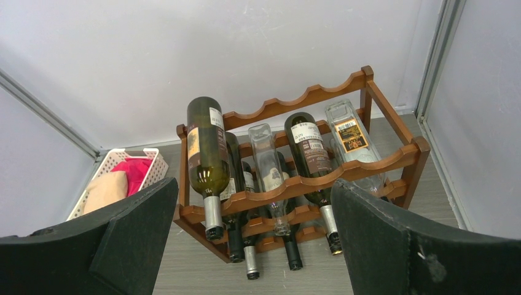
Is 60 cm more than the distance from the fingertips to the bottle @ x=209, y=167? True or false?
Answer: true
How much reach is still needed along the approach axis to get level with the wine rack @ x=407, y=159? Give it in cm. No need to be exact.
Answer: 18
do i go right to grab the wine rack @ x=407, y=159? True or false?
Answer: true
